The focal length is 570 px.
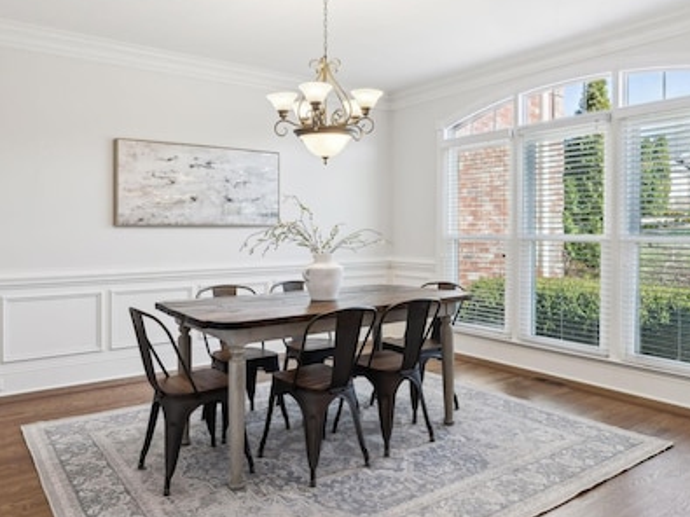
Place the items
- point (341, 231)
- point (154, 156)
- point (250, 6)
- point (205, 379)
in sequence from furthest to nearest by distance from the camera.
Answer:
point (341, 231), point (154, 156), point (250, 6), point (205, 379)

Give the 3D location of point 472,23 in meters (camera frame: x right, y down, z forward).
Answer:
(0.92, -1.71, 4.13)

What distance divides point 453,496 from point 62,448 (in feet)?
7.22

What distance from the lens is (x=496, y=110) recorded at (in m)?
5.37

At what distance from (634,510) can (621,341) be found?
199 cm

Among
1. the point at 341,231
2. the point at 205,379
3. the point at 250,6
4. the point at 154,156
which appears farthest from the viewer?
the point at 341,231

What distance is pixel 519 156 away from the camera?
16.9 ft

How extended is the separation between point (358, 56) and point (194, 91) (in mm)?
1482

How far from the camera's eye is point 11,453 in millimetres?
3230

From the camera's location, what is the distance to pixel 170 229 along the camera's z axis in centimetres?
490

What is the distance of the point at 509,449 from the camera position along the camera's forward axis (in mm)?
3365

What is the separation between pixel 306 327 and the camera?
9.66 ft

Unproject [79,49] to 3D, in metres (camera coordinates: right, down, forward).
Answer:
(-2.09, -1.64, 4.35)

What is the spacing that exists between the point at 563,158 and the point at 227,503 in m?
3.79

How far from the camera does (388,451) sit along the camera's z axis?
3.21m

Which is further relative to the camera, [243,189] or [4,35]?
[243,189]

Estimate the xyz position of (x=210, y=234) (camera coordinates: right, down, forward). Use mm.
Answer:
(-1221, -217, 5120)

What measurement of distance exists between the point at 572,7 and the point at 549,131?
123 cm

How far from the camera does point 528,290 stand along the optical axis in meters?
5.17

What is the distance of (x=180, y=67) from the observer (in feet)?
15.9

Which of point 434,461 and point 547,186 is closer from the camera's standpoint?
point 434,461

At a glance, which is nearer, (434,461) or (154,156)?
(434,461)

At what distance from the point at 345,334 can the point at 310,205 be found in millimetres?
3056
